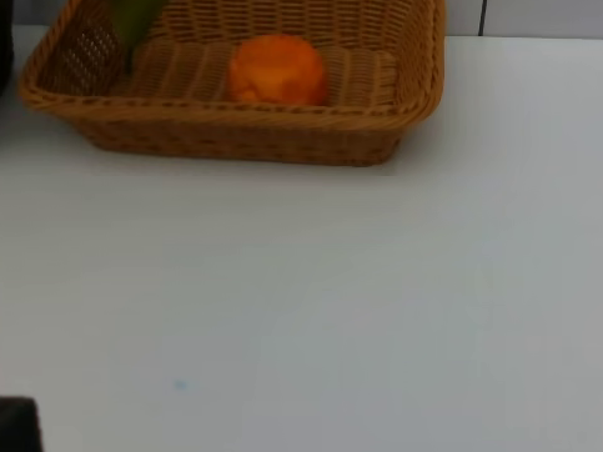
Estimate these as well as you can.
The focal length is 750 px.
Prompt: Between the white table at [422, 312] and the point at [312, 144], which is at greater depth?
Response: It would be the point at [312, 144].

Prompt: Relative to the camera, is the point at [397, 239] farther off than the point at [536, 78]?
Response: No.

Prompt: Which is further off, the point at [347, 38] or the point at [149, 116]?
Response: That would be the point at [347, 38].

Prompt: How far does the point at [455, 146] lie from the point of view of this shot?
Response: It's 0.575 metres away.

Prompt: Find the depth of the point at [578, 339].
Response: It's about 0.446 metres away.

